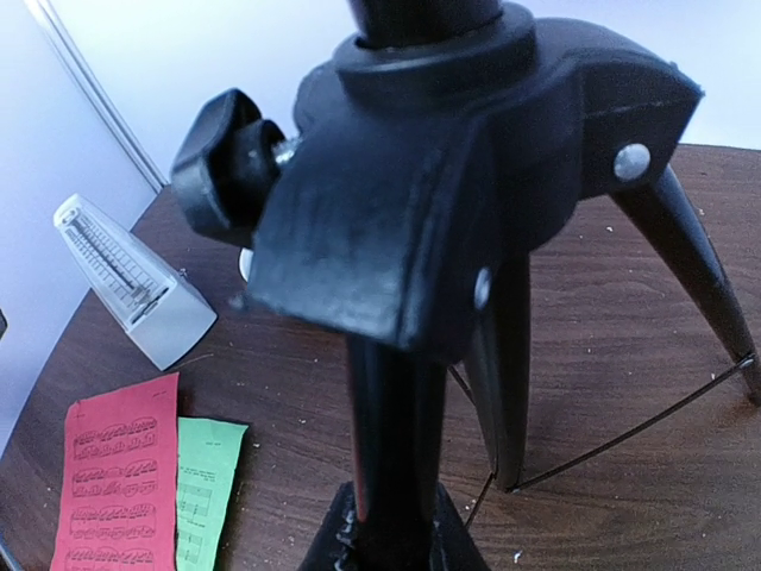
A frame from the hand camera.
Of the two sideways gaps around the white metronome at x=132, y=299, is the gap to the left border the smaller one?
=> yes
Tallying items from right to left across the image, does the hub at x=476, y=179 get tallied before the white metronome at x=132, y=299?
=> yes
